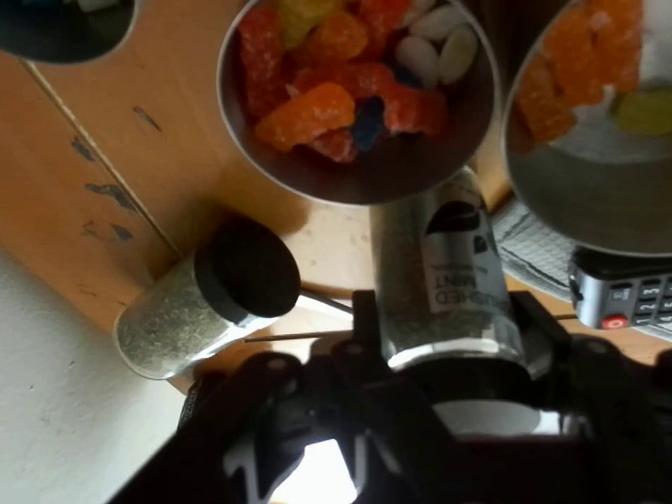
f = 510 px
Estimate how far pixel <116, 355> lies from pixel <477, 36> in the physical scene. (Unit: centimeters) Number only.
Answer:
32.2
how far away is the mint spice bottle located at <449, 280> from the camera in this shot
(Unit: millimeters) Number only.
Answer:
148
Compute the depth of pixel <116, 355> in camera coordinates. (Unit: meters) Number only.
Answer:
0.363
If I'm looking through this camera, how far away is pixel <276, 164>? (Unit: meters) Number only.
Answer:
0.151
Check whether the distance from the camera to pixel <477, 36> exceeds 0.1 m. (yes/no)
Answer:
Yes
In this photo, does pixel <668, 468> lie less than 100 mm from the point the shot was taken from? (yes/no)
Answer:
Yes
